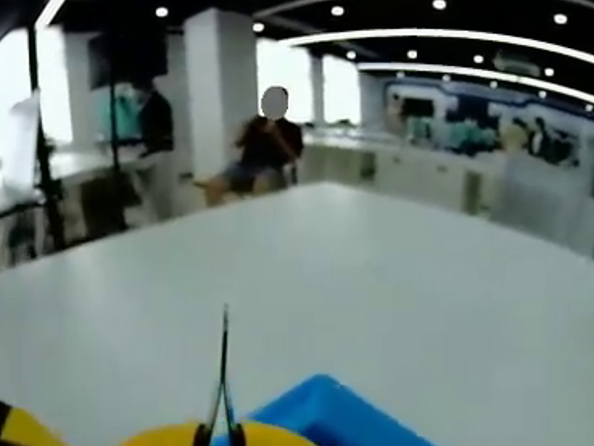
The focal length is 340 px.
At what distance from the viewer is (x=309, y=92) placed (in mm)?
5666

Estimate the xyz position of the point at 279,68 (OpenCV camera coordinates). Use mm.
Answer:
(-173, -2467, 5065)

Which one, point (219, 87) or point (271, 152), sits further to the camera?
point (219, 87)

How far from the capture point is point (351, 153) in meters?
3.487

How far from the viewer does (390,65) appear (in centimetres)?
534.8

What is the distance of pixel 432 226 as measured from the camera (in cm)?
84.9

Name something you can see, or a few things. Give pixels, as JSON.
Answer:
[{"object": "thin tweezers", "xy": [222, 366]}]

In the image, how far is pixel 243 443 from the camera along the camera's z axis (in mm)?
80

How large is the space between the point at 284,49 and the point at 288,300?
5450 millimetres

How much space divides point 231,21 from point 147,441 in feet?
14.755

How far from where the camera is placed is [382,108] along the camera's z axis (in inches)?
224.08

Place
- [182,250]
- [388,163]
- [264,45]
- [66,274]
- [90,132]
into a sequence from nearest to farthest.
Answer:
[66,274] < [182,250] < [388,163] < [90,132] < [264,45]

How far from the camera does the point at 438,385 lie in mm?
318

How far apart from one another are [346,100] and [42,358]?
6.139m

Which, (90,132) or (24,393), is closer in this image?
(24,393)

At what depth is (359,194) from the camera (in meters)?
1.137

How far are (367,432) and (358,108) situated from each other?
20.082 ft

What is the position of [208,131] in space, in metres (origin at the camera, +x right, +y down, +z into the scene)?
(-1.073, -1.176, 4.096)
